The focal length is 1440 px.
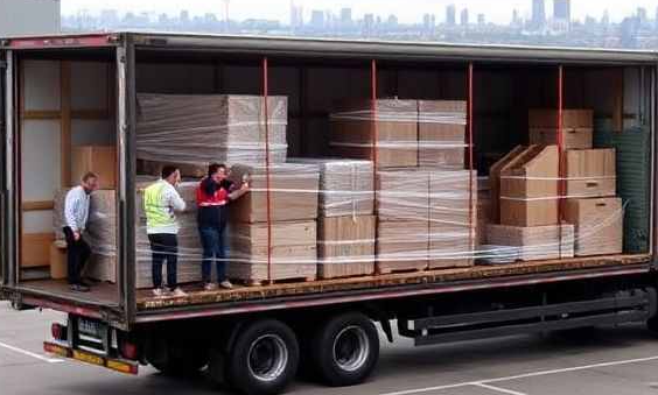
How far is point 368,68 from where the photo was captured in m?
17.3

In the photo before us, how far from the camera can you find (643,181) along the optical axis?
17324mm

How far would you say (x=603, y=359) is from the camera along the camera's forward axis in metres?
16.8

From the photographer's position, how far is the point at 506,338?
60.9 feet

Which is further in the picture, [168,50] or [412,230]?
[412,230]

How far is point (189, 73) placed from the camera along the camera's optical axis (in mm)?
15788

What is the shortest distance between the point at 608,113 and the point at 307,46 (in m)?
5.23

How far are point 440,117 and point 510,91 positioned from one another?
349 cm

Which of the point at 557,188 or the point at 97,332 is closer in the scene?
the point at 97,332

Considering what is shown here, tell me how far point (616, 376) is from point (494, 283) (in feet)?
5.49

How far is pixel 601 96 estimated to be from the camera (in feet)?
58.2

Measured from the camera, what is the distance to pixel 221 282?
14007mm

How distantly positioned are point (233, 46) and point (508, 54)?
3.50 metres

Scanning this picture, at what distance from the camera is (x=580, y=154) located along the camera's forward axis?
16891 millimetres

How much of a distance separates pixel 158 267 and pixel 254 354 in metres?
1.33

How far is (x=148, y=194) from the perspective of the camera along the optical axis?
13.6 m

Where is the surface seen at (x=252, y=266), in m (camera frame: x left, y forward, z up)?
(0.74, 14.04, -0.67)

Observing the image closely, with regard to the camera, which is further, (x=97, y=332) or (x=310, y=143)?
(x=310, y=143)

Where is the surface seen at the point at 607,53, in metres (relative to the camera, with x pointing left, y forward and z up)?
(-3.18, 16.47, 1.66)

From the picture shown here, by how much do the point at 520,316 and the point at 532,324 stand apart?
301 millimetres

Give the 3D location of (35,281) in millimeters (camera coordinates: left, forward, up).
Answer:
(3005, 14903, -862)
